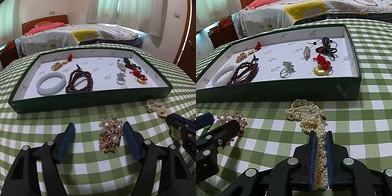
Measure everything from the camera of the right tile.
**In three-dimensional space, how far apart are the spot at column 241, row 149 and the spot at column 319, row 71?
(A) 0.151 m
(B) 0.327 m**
(A)

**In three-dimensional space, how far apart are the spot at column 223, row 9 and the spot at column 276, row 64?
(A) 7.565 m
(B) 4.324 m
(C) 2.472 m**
(C)

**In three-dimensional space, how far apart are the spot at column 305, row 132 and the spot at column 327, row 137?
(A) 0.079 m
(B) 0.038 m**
(B)

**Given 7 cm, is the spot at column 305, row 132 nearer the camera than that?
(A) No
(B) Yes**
(A)

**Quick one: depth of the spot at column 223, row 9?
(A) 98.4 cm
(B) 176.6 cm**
(B)

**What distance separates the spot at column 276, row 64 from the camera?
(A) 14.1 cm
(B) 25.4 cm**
(B)

